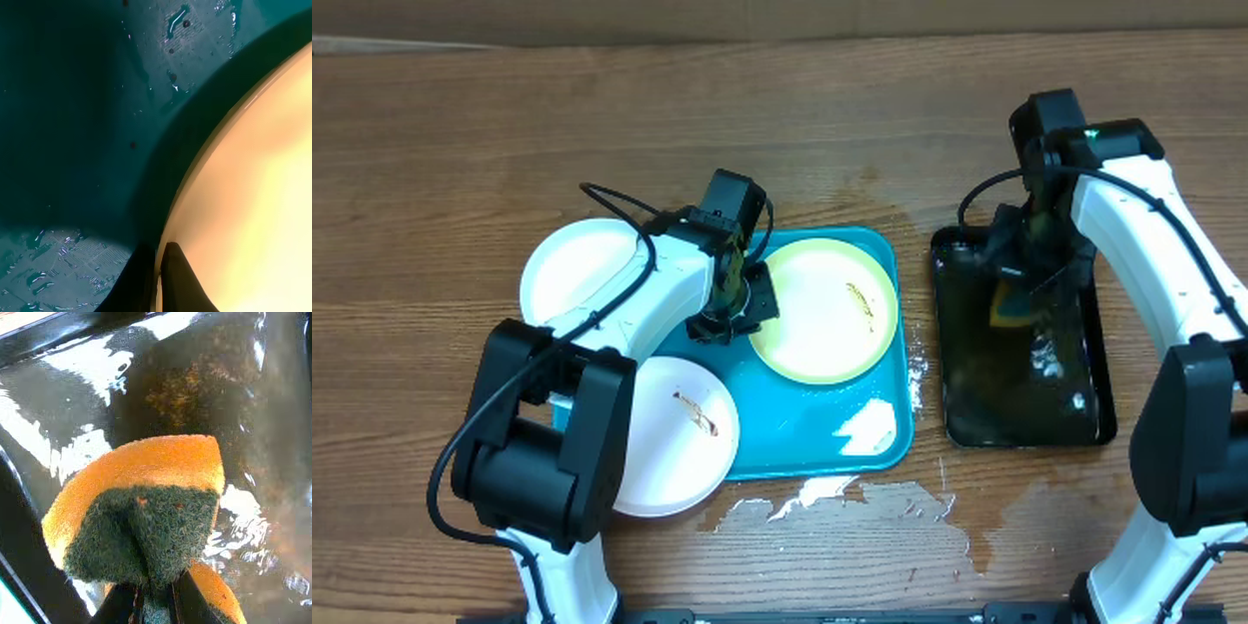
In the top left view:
**Question:** How far into the scene is the wet tray seen at column 8, row 130, counting from the camera?
**Answer:** The depth is 78 mm.

**Question:** you need to point at the wet tray seen at column 8, row 130 - up or down in your camera picture?
**Answer:** Up, in the camera frame.

**Question:** How much left-right adjustment before the fingers are lined up with the wet tray seen at column 8, row 130?
**Answer:** Maybe 41 mm to the left.

